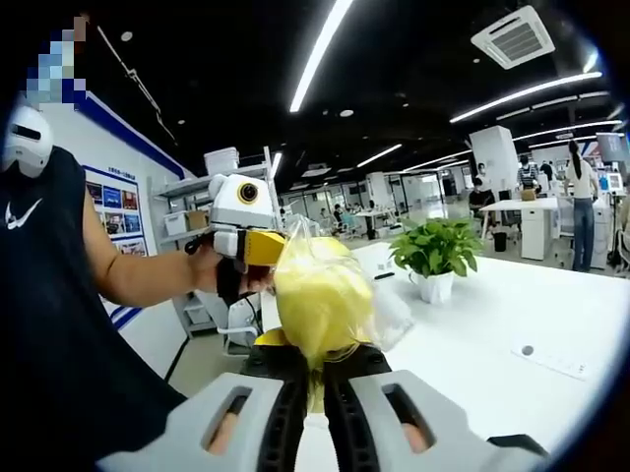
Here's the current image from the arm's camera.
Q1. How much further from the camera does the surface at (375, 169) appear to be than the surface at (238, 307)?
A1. About 14.5 ft.

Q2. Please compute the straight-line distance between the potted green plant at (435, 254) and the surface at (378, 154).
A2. About 16.8 ft.

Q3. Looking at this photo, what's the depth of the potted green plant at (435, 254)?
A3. About 1.9 ft.

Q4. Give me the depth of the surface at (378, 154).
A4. About 16.6 ft.

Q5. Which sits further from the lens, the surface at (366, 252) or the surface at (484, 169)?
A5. The surface at (484, 169).

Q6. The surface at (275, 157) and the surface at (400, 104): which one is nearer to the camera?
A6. The surface at (400, 104).

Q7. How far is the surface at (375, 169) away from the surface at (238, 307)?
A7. About 17.9 ft.

